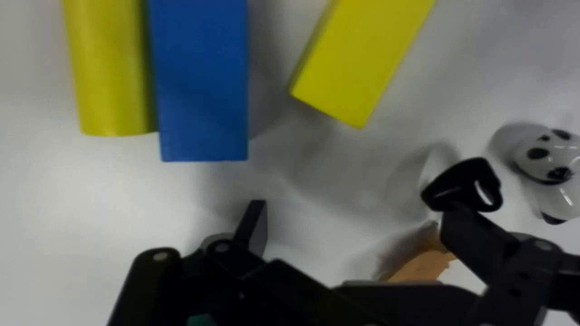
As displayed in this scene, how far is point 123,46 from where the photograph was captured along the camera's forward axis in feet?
0.338

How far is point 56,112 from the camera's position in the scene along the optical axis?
13.4 cm

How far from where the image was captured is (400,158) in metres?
0.155

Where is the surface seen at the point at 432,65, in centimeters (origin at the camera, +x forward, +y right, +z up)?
(14.4, 6.1, 4.3)

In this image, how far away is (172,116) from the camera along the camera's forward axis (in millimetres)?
109

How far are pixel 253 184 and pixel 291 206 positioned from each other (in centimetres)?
2.1

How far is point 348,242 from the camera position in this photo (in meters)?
0.166

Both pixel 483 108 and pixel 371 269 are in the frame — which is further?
pixel 371 269

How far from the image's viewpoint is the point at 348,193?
0.158 metres

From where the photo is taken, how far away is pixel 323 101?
0.370ft

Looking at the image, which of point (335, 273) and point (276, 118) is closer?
point (276, 118)

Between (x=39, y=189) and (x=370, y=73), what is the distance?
0.473 ft

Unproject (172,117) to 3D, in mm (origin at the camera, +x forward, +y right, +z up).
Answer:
(109, -39, 16)

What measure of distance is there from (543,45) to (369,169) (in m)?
0.092

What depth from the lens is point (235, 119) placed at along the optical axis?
0.111m

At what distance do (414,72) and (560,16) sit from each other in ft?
0.218
